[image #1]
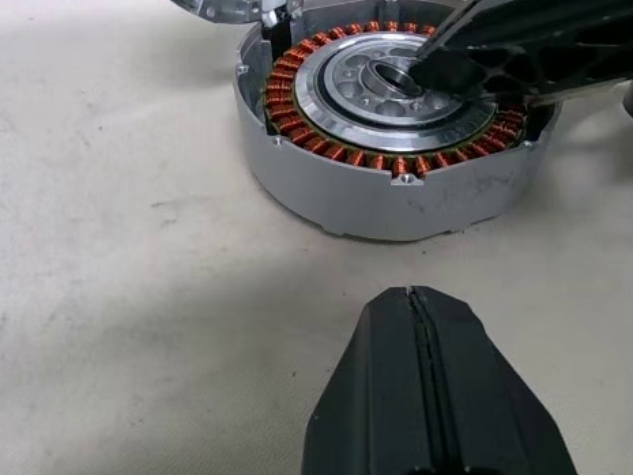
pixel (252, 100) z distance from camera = 16 cm
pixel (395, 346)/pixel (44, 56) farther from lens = pixel (44, 56)
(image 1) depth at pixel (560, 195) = 16 cm
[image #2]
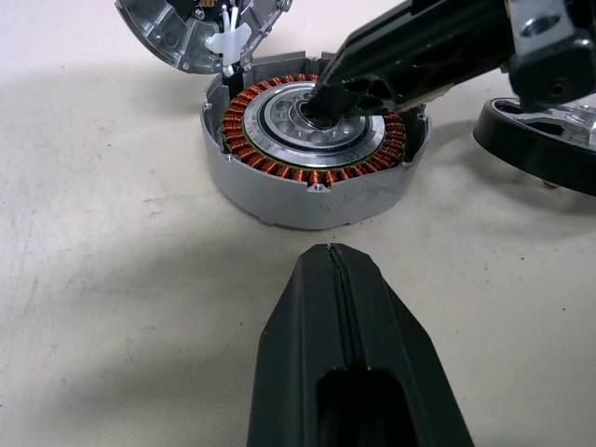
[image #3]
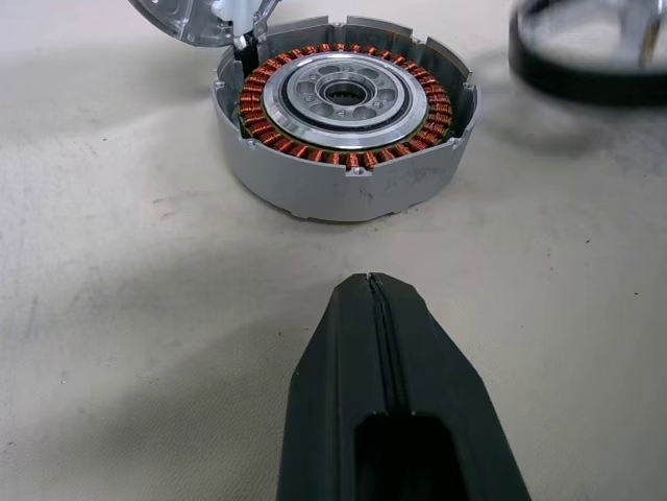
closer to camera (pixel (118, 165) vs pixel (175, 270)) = pixel (175, 270)
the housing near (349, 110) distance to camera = 14 cm
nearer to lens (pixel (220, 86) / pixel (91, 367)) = pixel (91, 367)
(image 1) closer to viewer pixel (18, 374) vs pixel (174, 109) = pixel (18, 374)
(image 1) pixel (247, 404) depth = 12 cm
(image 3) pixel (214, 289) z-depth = 12 cm
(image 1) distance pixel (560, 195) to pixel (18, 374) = 15 cm
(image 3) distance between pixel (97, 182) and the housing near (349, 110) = 9 cm
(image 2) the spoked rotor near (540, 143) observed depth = 14 cm
